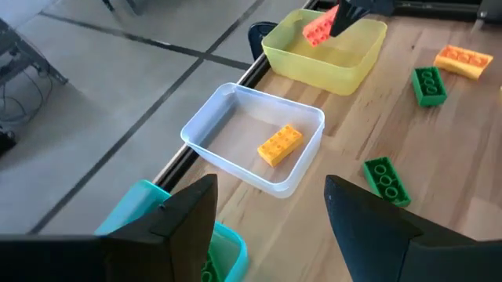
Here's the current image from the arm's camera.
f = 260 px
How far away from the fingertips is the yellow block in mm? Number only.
271
